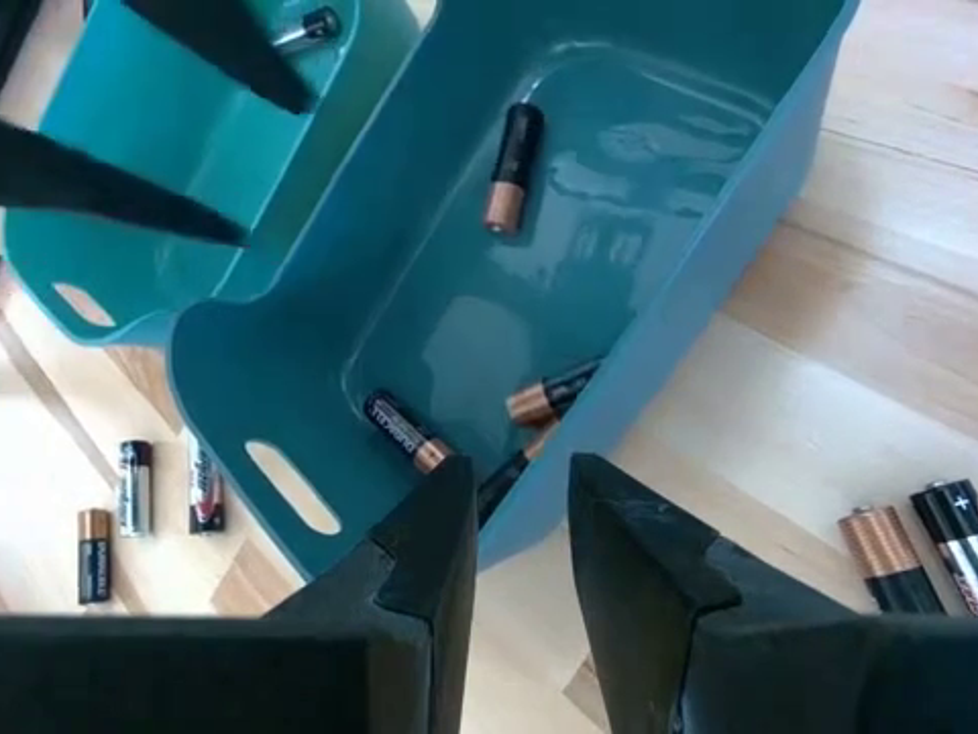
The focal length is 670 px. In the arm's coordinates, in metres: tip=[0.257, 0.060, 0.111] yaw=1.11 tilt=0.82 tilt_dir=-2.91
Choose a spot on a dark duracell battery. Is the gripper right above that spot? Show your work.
Dark duracell battery: pixel (897, 580)
Spot straight below the gripper: (700, 509)
Gap right in the image ≈ 0.049 m
Gap up in the image ≈ -0.019 m
Image right, in the arm's axes = (cos(yaw), sin(yaw)) = (cos(1.11), sin(1.11)) = (0.445, 0.896)
Image up, in the arm's axes = (-sin(yaw), cos(yaw)) = (-0.896, 0.445)
Move = gap right × image right + gap up × image up = 0.049 × (0.445, 0.896) + (-0.019) × (-0.896, 0.445) = (0.039, 0.035) m
Target = tip + move = (0.257, 0.060) + (0.039, 0.035) = (0.296, 0.095) m
Distance to move = √(0.039² + 0.035²) = 0.052 m
Lined up (within 0.02 m)? 0.052 ≥ 0.02, so no
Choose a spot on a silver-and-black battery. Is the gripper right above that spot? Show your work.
Silver-and-black battery: pixel (135, 449)
Spot straight below the gripper: (700, 509)
Gap right in the image ≈ -0.277 m
Gap up in the image ≈ 0.033 m
Image right, in the arm's axes = (cos(yaw), sin(yaw)) = (cos(1.11), sin(1.11)) = (0.445, 0.896)
Image up, in the arm's axes = (-sin(yaw), cos(yaw)) = (-0.896, 0.445)
Move = gap right × image right + gap up × image up = -0.277 × (0.445, 0.896) + 0.033 × (-0.896, 0.445) = (-0.153, -0.234) m
Target = tip + move = (0.257, 0.060) + (-0.153, -0.234) = (0.104, -0.174) m
Distance to move = √((-0.153)² + (-0.234)²) = 0.280 m
Lined up (within 0.02 m)? 0.280 ≥ 0.02, so no
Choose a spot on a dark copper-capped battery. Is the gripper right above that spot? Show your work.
Dark copper-capped battery: pixel (524, 123)
Spot straight below the gripper: (700, 509)
Gap right in the image ≈ -0.049 m
Gap up in the image ≈ 0.143 m
Image right, in the arm's axes = (cos(yaw), sin(yaw)) = (cos(1.11), sin(1.11)) = (0.445, 0.896)
Image up, in the arm's axes = (-sin(yaw), cos(yaw)) = (-0.896, 0.445)
Move = gap right × image right + gap up × image up = -0.049 × (0.445, 0.896) + 0.143 × (-0.896, 0.445) = (-0.150, 0.020) m
Target = tip + move = (0.257, 0.060) + (-0.150, 0.020) = (0.107, 0.080) m
Distance to move = √((-0.150)² + 0.020²) = 0.151 m
Lined up (within 0.02 m)? 0.151 ≥ 0.02, so no
